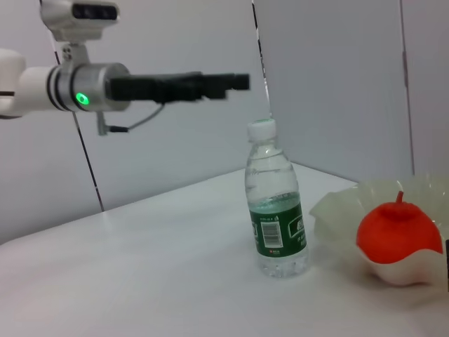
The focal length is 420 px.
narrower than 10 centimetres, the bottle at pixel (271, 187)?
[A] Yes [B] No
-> A
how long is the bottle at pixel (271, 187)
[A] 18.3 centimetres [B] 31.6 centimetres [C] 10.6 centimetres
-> A
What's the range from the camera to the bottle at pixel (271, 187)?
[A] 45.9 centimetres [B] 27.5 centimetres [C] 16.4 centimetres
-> A
